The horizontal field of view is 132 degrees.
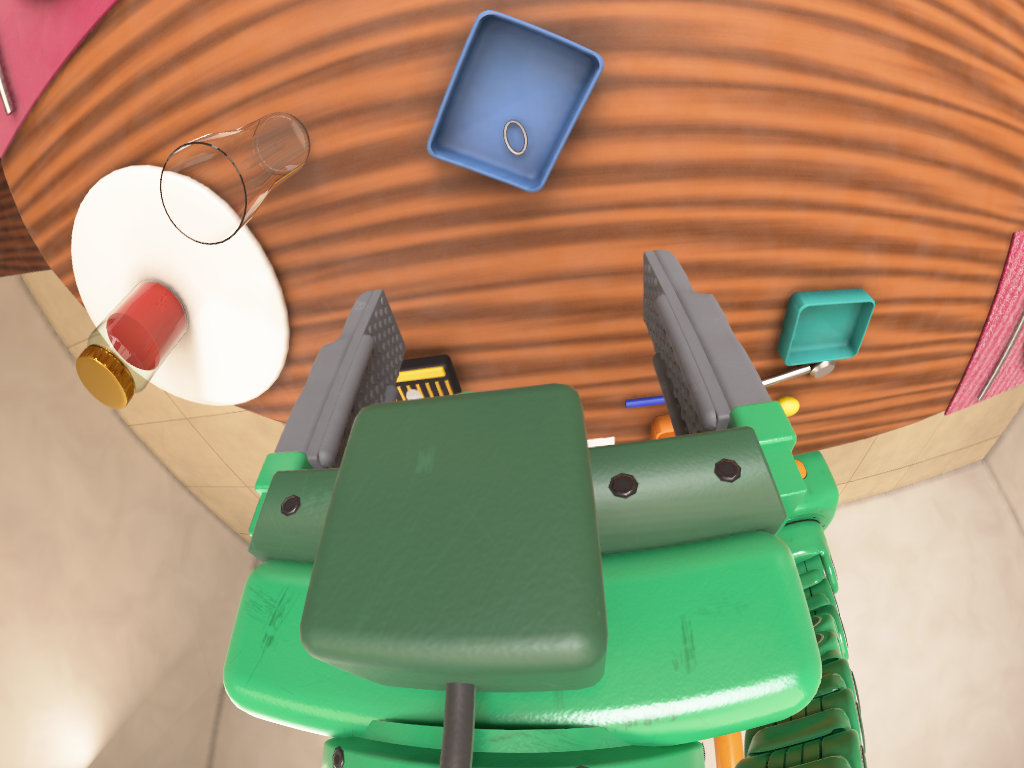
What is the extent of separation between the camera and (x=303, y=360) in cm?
55.7

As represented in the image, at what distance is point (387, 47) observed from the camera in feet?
0.992

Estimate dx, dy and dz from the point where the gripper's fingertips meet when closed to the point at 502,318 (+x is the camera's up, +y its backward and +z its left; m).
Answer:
(0.046, -0.355, 0.012)

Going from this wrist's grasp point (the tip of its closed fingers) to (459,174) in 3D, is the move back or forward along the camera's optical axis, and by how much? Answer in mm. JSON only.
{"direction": "forward", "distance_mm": 237}

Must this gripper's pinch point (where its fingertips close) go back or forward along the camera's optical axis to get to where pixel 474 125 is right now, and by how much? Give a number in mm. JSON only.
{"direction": "forward", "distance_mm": 198}

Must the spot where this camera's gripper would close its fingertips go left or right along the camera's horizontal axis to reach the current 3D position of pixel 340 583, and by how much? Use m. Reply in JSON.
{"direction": "left", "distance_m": 0.019}

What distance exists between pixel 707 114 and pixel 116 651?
10.126 feet

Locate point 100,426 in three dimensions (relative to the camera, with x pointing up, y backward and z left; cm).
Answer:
(-23.3, -169.2, 225.8)

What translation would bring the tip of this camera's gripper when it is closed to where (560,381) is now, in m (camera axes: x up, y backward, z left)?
(-0.026, -0.423, -0.062)

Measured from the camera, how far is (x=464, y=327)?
520 millimetres

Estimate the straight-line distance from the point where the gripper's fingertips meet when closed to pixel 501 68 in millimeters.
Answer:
291

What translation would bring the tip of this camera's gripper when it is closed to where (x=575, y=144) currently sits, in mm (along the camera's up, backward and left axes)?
(193, -214, -58)

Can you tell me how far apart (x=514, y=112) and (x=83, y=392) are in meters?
2.628

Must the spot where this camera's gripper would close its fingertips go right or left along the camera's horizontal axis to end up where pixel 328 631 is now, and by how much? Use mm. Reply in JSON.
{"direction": "left", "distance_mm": 20}

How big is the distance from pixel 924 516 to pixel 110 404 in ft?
12.860

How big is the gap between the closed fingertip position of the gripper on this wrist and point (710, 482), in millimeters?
105

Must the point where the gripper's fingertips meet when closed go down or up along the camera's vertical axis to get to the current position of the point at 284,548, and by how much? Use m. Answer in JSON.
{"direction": "down", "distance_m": 0.059}

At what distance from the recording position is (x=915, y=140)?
1.005 ft

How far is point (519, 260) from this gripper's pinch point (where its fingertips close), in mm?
319

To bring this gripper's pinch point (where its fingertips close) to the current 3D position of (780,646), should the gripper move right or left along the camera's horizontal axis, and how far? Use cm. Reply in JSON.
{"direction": "right", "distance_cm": 3.4}
